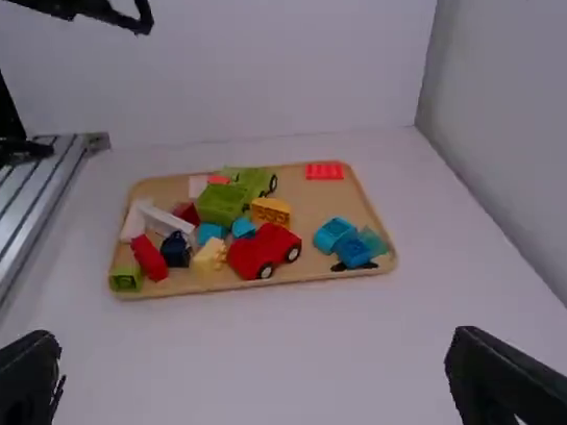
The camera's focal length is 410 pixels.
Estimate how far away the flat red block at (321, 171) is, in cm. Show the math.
True span ≈ 6.4 cm
Edge pixels: (305, 171), (343, 171)
Span in the image = 343 - 305 = 38 px
Distance from the camera = focal length * true span / span in the image = 410 * 6.4 / 38 = 69.1 cm
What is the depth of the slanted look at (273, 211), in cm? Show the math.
True span ≈ 6.1 cm
Edge pixels: (250, 206), (290, 215)
Span in the image = sqrt((290 - 250)^2 + (215 - 206)^2) = 41 px
Distance from the camera = focal length * true span / span in the image = 410 * 6.1 / 41 = 61.0 cm
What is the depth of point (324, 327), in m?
0.463
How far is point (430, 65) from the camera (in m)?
0.800
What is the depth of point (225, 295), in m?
0.508
